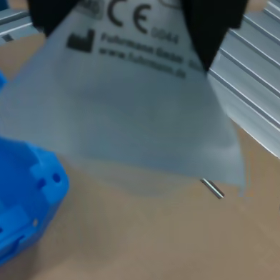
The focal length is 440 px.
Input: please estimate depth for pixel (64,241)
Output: 33.0 cm
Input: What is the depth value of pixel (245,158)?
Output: 42.0 cm
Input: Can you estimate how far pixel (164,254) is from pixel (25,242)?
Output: 11.1 cm
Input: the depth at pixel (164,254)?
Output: 34.1 cm
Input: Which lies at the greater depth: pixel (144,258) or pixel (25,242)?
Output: Pixel (144,258)
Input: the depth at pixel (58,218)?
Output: 34.1 cm
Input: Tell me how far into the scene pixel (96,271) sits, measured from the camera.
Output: 32.1 cm
